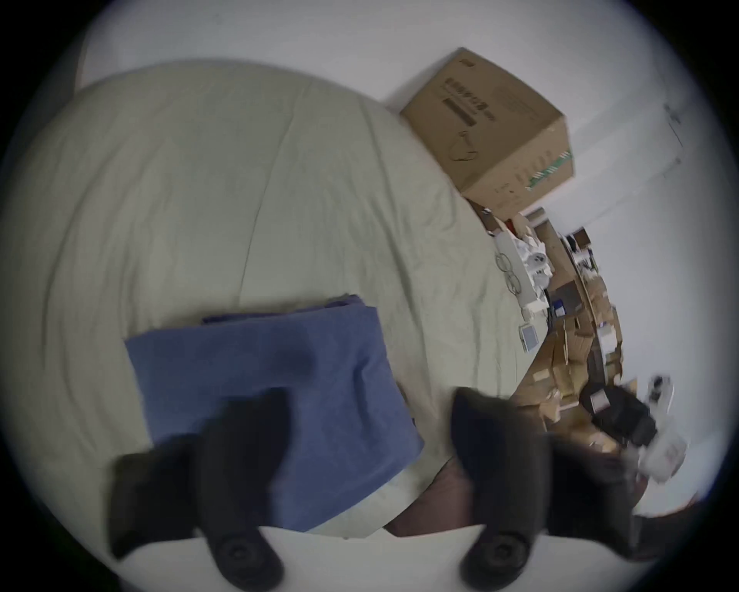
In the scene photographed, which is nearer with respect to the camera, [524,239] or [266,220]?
[266,220]

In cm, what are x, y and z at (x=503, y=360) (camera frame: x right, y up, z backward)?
(28.4, -13.7, -39.9)

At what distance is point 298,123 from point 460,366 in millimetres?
537

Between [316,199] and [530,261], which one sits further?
[530,261]

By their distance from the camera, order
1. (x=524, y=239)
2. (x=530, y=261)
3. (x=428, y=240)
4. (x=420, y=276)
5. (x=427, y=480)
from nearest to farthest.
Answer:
(x=427, y=480), (x=420, y=276), (x=428, y=240), (x=530, y=261), (x=524, y=239)

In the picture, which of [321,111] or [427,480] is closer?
[427,480]

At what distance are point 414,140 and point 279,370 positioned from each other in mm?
879

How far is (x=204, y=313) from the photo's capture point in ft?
0.508

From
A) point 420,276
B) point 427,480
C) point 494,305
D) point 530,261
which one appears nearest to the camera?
point 427,480

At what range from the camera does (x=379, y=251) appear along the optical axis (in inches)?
12.01

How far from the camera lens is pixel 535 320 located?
64.1 centimetres

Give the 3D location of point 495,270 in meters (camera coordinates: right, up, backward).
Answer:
(0.365, 0.076, -0.567)

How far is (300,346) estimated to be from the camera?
0.171 m

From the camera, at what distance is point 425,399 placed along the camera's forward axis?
25.0cm

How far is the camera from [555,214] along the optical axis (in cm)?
194.8

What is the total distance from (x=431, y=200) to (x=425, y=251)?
20.3cm

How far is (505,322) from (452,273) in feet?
0.735

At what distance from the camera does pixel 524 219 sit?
1244 millimetres

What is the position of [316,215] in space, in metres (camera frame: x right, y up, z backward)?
(-0.069, 0.105, -0.266)

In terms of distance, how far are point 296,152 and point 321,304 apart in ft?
0.862

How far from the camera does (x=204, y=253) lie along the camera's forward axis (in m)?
0.171

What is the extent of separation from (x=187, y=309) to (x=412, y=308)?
0.264 metres

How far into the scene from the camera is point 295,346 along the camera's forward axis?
0.553 feet
